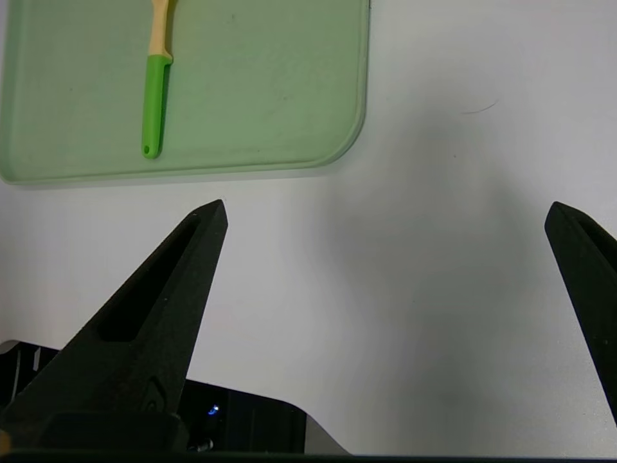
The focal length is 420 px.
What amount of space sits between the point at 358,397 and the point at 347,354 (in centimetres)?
2.4

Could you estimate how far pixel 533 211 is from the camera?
0.196 m

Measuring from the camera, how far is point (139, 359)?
78 mm

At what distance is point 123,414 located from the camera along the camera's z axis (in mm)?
67

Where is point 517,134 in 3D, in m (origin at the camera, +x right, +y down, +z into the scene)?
(0.107, -0.050, 0.204)

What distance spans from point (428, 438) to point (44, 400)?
0.191m

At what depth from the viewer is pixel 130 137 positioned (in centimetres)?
34.5

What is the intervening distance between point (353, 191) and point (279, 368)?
11.6 cm

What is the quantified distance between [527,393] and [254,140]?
21.8 cm

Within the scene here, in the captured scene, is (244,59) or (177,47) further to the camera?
(177,47)

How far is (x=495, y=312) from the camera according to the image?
0.653 ft

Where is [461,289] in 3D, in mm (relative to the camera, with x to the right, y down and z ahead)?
(79, 30, 208)

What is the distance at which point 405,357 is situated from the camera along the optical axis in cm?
21.9

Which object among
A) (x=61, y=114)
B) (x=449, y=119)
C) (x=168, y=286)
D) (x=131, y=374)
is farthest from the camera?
(x=61, y=114)

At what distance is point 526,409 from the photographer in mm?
187

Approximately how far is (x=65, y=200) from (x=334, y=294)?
0.269 meters

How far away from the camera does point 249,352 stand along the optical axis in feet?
0.887

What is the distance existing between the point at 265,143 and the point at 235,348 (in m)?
0.135

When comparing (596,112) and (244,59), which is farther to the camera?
(244,59)

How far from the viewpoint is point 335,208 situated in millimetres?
250

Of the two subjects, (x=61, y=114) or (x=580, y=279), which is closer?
(x=580, y=279)

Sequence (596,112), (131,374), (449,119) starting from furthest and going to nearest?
(449,119) → (596,112) → (131,374)

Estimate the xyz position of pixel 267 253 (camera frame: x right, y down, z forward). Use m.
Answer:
(-0.026, 0.014, 0.271)
